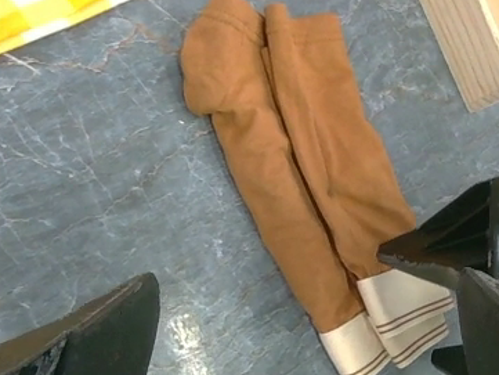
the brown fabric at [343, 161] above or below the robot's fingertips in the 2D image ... above
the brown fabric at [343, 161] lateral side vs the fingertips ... right
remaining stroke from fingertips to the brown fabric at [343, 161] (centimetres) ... 16
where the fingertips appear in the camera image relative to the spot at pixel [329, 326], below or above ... above
